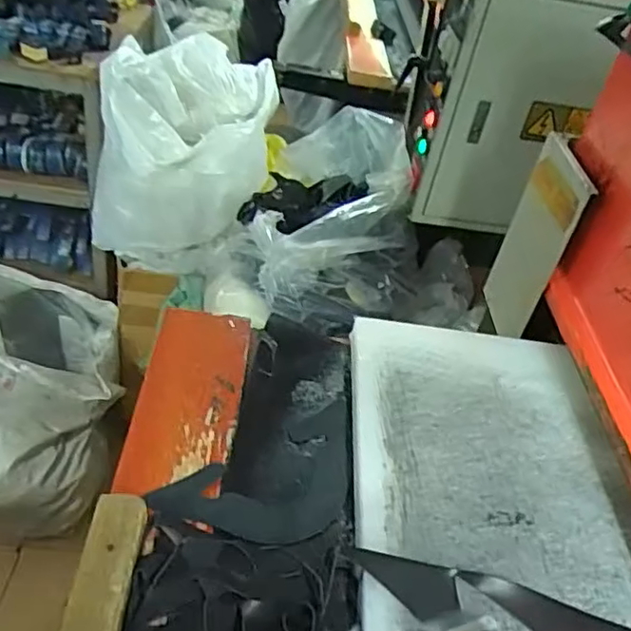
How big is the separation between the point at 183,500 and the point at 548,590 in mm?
349

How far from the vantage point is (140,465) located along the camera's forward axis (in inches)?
24.63

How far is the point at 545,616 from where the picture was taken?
0.567 meters

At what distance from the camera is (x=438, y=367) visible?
78.6cm

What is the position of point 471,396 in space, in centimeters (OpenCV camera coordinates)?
(18.6, 9.7, 76.0)

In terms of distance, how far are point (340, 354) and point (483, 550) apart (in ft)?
0.974

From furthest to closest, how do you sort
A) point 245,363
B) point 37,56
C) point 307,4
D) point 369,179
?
point 307,4, point 369,179, point 37,56, point 245,363

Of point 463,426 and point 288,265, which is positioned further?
point 288,265

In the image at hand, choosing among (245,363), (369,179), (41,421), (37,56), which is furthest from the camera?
(41,421)

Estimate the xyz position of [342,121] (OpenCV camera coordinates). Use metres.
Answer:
(0.057, -0.409, 1.345)

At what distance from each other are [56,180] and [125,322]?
352mm

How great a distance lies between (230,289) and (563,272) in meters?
0.662

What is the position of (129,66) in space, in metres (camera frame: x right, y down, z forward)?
(-0.358, -0.478, 1.230)

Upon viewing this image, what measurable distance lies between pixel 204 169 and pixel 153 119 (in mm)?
132

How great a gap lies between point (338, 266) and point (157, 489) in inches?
28.61

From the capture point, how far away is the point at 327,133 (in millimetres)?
1373

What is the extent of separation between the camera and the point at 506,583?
582mm

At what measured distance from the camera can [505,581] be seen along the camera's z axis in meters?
0.585

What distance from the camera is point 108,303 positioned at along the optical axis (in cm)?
157.4

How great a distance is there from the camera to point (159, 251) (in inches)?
55.16

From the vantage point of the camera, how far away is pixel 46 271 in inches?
61.02

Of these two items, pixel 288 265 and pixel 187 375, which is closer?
pixel 187 375
